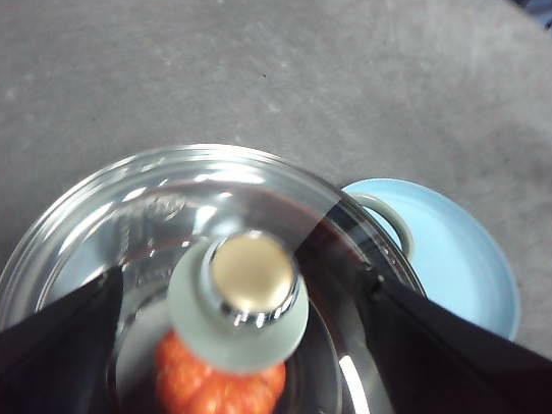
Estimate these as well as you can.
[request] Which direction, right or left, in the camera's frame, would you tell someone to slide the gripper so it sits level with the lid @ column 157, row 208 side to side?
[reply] left
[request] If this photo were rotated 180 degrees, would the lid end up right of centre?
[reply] yes
